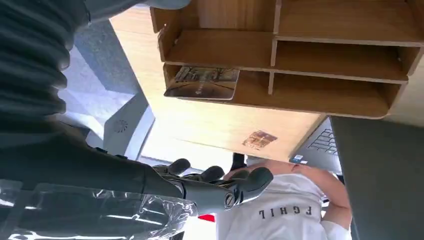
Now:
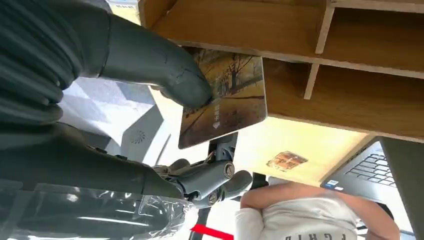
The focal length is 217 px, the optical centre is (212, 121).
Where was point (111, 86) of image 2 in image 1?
[88, 76]
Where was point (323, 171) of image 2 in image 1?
[290, 147]
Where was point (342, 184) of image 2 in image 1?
[306, 158]
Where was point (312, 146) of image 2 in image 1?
[279, 125]
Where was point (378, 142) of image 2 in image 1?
[328, 119]
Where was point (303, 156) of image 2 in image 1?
[273, 135]
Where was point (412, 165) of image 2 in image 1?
[349, 135]
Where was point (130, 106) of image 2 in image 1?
[110, 96]
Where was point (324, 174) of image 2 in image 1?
[291, 150]
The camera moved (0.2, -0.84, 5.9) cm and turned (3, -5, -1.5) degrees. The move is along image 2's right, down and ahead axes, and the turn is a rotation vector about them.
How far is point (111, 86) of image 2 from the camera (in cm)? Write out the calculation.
Same point in image 1: (88, 76)
Lens distortion: small
Corrected for the turn = (88, 76) rotated by (-3, 5, 1.5) degrees = (114, 87)
Shift in x = 114 - 111 = 3 px, too small to triangulate
Depth ~ 192.7 cm
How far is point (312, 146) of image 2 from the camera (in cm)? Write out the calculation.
Same point in image 1: (279, 125)
Lens distortion: small
Corrected for the turn = (279, 125) rotated by (-3, 5, 1.5) degrees = (300, 139)
Shift in x = 300 - 312 = -12 px
Pixels from centre = 300 - 212 = 88 px
Depth = (focal length * move right - pixels from centre * move ahead) / shift = (217 * 0.2 - 88 * 5.9) / (-12) = (43.4 - 519.2) / (-12) = -475.8 / (-12) = 39.6 cm
